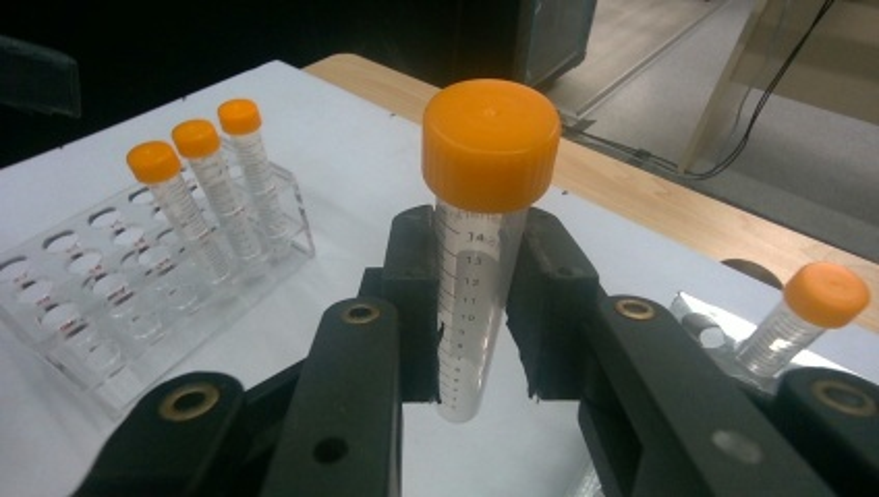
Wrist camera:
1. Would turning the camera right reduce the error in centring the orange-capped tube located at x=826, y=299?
Yes
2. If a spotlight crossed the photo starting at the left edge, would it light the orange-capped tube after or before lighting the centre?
After
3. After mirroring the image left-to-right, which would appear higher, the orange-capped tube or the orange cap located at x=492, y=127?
The orange cap
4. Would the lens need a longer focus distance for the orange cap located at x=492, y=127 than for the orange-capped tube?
No
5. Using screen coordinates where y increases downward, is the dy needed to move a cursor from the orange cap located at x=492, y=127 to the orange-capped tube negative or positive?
Positive
